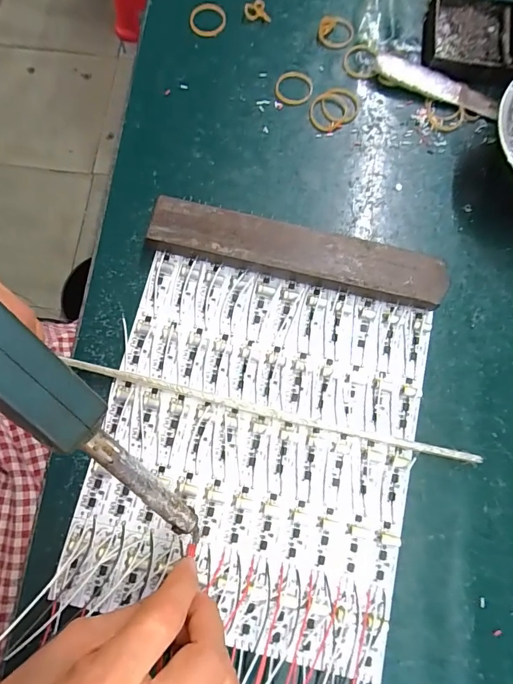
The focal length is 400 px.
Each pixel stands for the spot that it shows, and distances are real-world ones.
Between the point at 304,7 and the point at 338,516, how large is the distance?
0.380 m

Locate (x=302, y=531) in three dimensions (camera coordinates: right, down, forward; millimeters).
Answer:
(28, 116, 240)

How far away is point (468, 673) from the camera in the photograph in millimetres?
228

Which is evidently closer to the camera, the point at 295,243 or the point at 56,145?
the point at 295,243

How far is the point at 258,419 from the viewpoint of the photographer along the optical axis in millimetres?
255

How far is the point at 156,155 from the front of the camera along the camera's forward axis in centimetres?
29.8

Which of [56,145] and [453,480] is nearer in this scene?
[453,480]

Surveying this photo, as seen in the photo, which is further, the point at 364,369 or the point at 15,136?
the point at 15,136

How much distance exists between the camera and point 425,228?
0.294 meters

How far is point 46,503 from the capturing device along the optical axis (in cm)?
23.8

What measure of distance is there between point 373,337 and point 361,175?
12.3 centimetres

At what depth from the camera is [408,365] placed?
0.882 feet

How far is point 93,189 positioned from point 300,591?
112.6 centimetres

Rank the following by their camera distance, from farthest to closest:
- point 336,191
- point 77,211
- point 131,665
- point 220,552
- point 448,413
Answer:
point 77,211 → point 336,191 → point 448,413 → point 220,552 → point 131,665

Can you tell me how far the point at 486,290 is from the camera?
0.286m

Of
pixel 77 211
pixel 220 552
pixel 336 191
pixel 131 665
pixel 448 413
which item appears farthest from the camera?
pixel 77 211

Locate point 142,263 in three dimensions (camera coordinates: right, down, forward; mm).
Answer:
(-80, -55, 279)

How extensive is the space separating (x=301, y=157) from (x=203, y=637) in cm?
30.6

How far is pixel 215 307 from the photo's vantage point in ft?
0.896

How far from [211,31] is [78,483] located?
35.1cm

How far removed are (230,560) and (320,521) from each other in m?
0.059

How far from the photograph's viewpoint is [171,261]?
0.914 feet

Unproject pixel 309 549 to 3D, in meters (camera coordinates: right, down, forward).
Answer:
(0.032, 0.126, 0.238)
